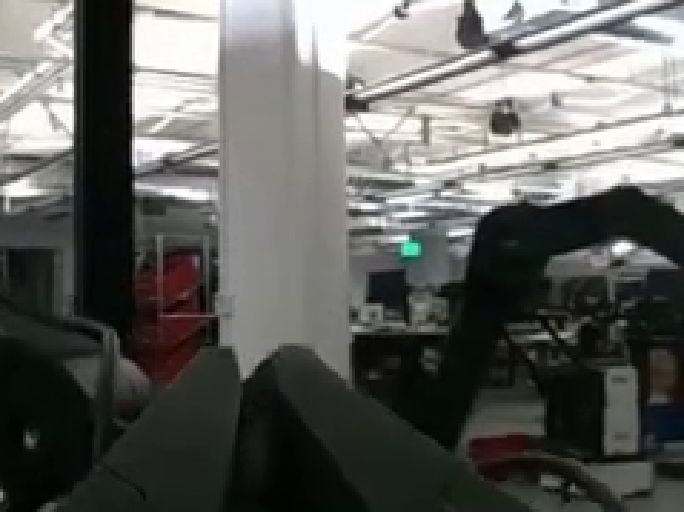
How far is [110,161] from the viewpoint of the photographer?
631 millimetres

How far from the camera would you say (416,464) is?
7.7 cm

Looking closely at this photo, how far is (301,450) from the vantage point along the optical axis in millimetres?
86

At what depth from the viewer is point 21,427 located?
0.36 metres

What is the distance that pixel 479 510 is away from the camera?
70 mm

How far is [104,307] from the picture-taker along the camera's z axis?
634 millimetres

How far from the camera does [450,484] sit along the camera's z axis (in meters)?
0.07
